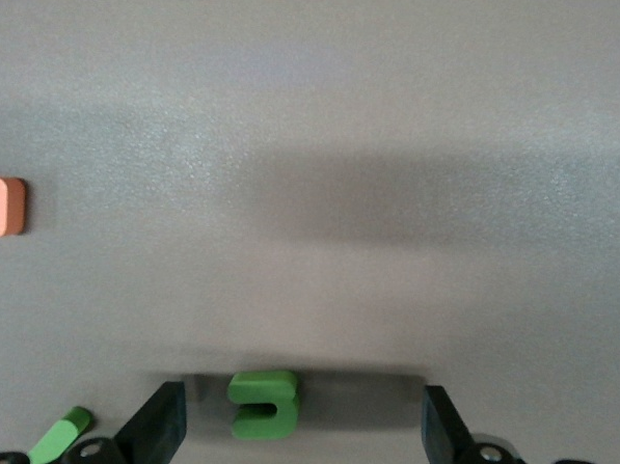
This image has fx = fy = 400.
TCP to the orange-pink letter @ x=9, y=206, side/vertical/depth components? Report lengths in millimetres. 95 left, 80 up, 26 back
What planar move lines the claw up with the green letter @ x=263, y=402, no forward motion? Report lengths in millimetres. 13 left, 11 up
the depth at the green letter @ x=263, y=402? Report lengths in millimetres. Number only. 142
